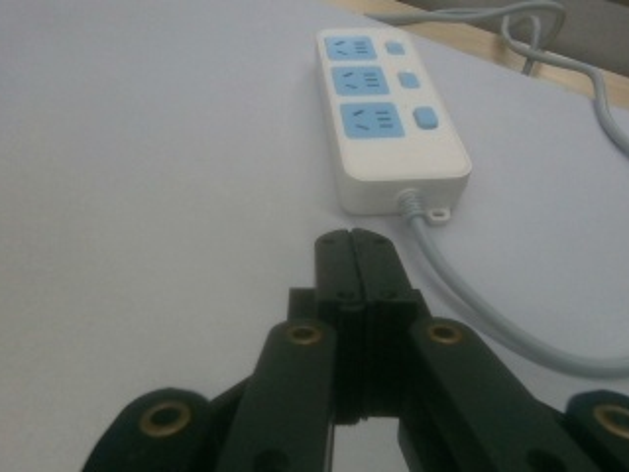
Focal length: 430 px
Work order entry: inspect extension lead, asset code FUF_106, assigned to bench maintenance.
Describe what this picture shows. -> A black gripper with its fingers together points toward a white power strip with blue sockets and a grey cord, lying on a pale surface.
Kindly provide the distance between the surface at x=193, y=356 and the strip located at x=388, y=111. -> Roughly 17.6 cm in a straight line.
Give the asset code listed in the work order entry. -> The asset code listed is FUF_106.
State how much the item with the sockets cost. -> Can't tell its price from the photo.
How far does the strip located at x=388, y=111 lie from the point of view of this shot? -> Depth: 25.8 cm.
For this image, determine the depth of the surface at x=592, y=101. -> About 32.7 cm from the camera.
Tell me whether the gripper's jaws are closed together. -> Yes, the gripper's jaws are closed together.
